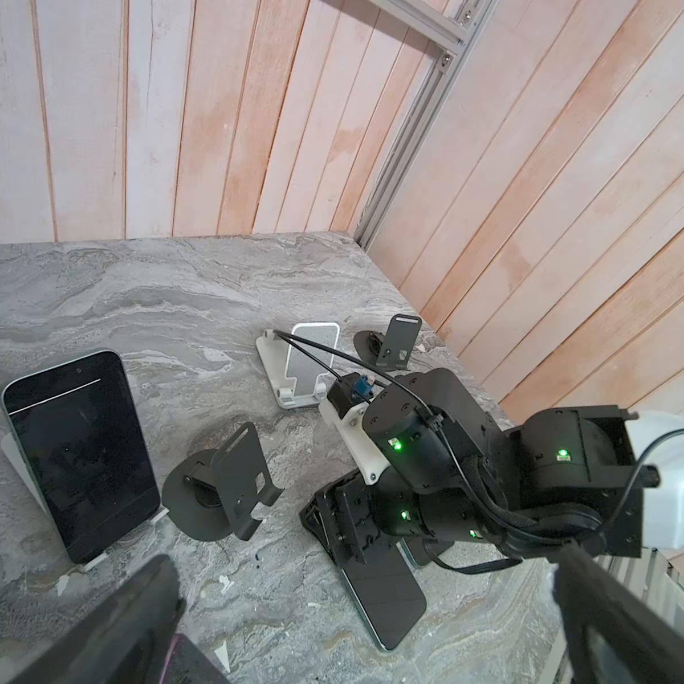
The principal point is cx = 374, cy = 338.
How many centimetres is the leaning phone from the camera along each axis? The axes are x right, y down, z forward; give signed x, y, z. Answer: (-20.3, 6.6, 27.6)
